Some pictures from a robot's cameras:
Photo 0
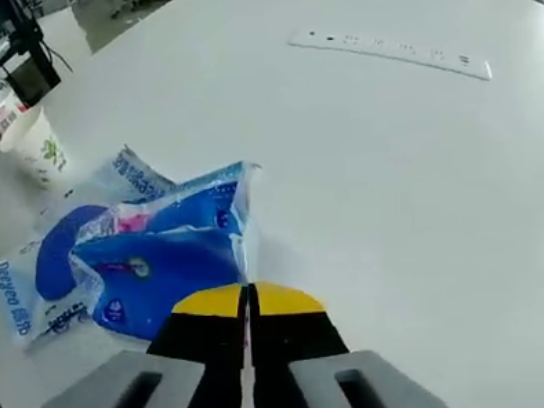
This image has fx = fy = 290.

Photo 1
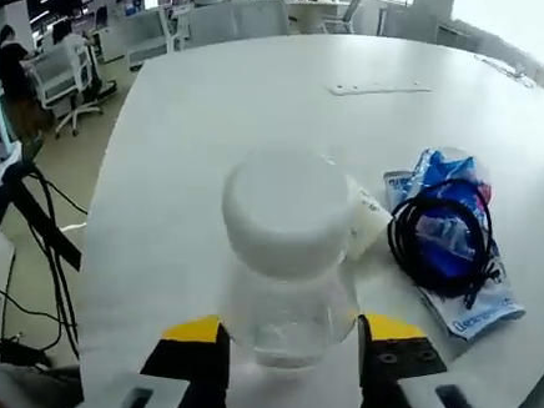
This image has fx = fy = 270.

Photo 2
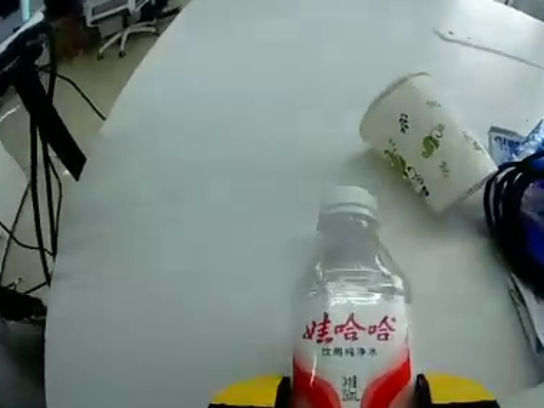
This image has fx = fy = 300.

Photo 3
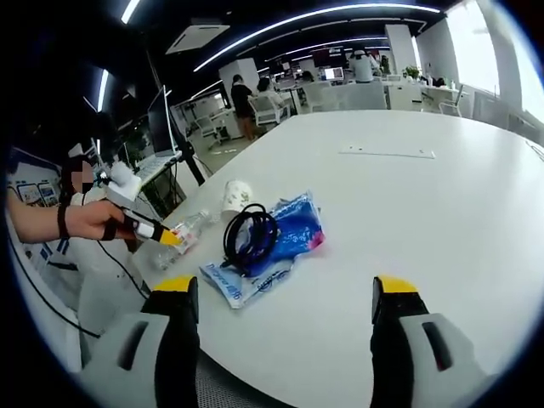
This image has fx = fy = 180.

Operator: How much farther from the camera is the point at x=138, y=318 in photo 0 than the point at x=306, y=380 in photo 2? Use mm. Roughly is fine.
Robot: 68 mm
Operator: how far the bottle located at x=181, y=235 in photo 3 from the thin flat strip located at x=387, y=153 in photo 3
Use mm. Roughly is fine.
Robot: 563 mm
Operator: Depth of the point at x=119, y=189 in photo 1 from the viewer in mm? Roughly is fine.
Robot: 323 mm
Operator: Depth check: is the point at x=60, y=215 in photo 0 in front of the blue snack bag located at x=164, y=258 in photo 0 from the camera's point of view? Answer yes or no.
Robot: No
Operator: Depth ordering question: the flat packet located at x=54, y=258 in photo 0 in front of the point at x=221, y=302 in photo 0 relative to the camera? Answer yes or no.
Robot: No
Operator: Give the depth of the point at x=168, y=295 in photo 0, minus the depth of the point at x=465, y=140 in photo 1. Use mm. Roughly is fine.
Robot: -228 mm
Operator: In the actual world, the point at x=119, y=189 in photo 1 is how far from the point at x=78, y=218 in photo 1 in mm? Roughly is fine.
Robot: 1437 mm
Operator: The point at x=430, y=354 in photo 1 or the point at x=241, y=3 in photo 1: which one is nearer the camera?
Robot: The point at x=430, y=354 in photo 1
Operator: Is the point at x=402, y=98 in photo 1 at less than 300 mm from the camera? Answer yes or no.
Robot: No
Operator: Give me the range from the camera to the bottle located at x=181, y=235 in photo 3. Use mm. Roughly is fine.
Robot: 326 mm
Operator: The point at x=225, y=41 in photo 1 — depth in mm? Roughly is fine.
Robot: 935 mm
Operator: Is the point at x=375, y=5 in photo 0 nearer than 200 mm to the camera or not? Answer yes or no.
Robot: No
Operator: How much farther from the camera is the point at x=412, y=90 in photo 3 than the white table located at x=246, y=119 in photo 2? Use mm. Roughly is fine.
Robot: 1734 mm
